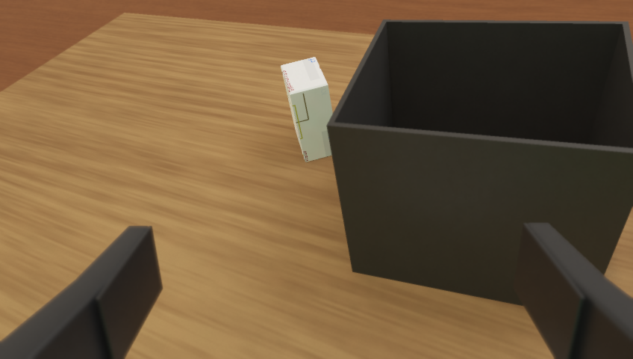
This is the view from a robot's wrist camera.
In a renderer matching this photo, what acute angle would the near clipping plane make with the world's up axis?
approx. 42 degrees
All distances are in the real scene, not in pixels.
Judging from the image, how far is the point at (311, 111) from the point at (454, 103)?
approx. 8 cm
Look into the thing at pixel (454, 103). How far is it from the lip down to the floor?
approx. 9 cm
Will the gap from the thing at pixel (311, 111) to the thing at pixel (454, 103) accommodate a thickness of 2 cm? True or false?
true
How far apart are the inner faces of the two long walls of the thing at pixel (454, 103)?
approx. 8 cm
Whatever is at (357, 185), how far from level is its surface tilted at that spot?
approx. 90 degrees
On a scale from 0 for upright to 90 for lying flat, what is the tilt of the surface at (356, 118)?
approx. 0 degrees
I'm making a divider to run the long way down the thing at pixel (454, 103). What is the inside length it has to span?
approx. 10 cm
